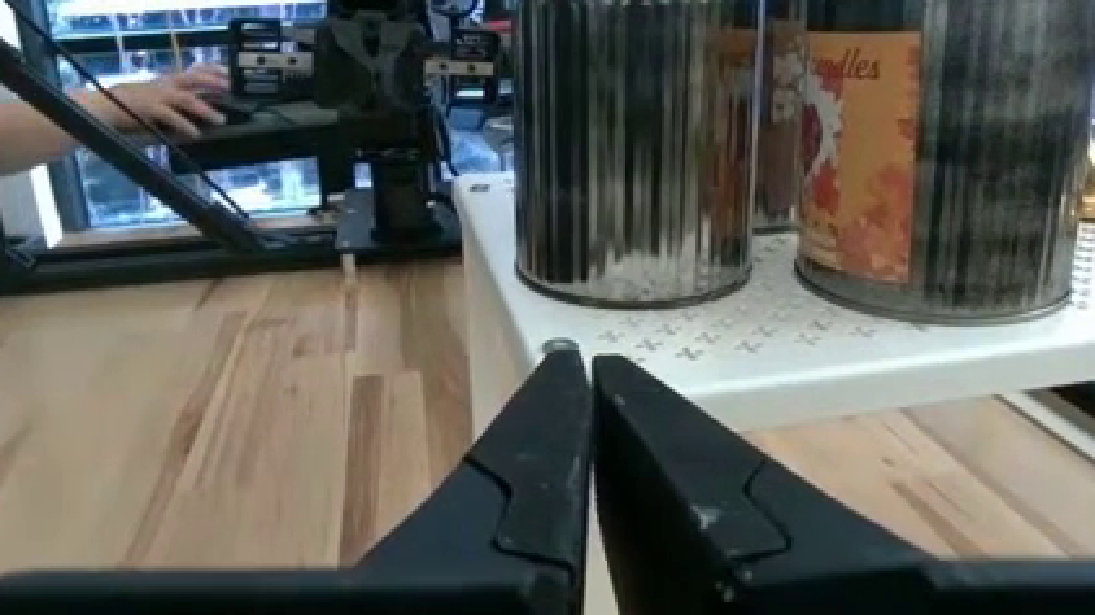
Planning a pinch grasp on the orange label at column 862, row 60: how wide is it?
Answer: Around 3.2 centimeters
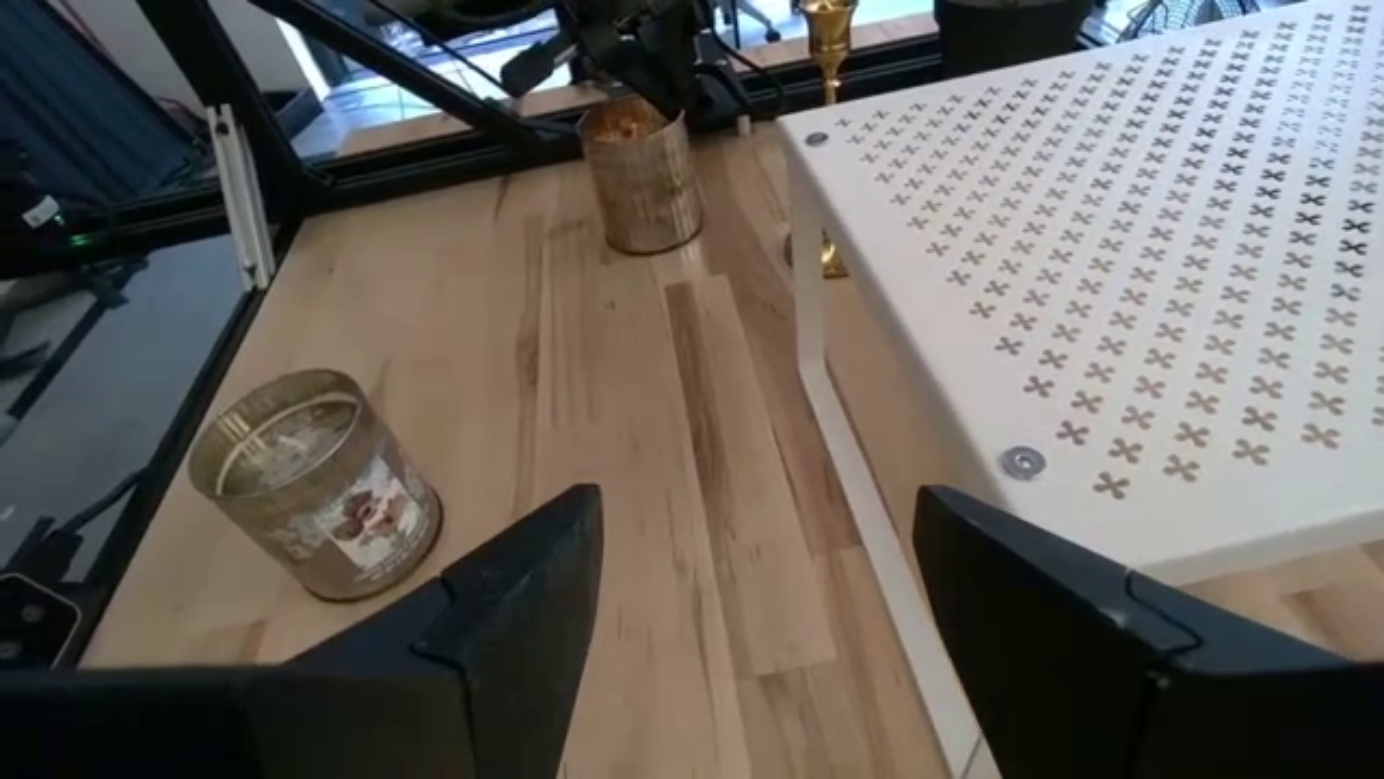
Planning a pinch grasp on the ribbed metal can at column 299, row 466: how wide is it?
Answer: Around 7.2 centimeters
